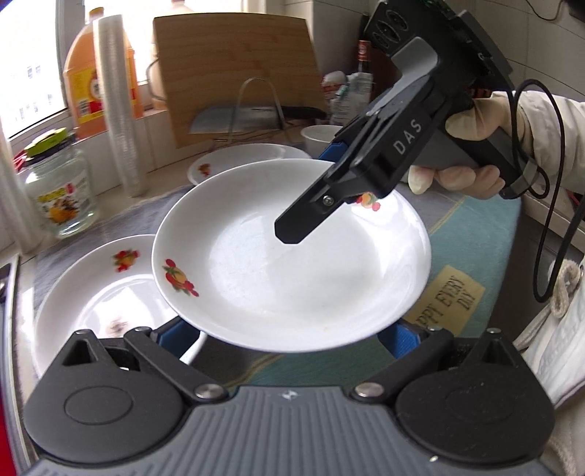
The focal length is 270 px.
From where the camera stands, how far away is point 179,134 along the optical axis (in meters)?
0.394

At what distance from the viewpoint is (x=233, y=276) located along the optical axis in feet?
0.575

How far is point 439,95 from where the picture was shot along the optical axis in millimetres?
108

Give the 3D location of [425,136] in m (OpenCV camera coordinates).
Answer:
(0.063, -0.051, 0.108)

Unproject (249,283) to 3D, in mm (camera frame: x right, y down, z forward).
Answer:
(-26, 23, 172)

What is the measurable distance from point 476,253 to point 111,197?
564 mm

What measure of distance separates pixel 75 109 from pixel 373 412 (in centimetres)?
54.6

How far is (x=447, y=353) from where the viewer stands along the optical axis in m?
0.081

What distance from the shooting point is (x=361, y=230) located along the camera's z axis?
18.9 cm

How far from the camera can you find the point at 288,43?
18.52 inches

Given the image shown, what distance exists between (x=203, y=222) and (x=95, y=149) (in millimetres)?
361

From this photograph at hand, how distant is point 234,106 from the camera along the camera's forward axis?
43.1 cm

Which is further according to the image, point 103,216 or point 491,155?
point 103,216

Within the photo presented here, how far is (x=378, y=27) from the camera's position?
0.141 meters

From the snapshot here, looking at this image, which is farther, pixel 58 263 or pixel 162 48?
pixel 162 48

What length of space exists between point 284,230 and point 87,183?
34.6cm
